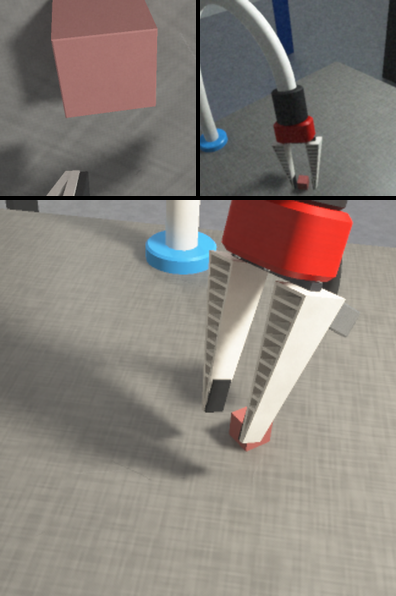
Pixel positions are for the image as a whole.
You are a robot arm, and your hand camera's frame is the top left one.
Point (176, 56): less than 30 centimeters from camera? yes
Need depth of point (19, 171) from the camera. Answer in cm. Somewhere near 15.0 centimeters.
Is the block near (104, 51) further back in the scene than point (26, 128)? no
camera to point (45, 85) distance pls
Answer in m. About 0.122 meters.
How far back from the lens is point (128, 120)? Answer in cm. The camera is 13.7 centimeters from point (128, 120).
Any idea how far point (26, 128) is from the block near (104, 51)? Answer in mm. My estimate is 61 millimeters.
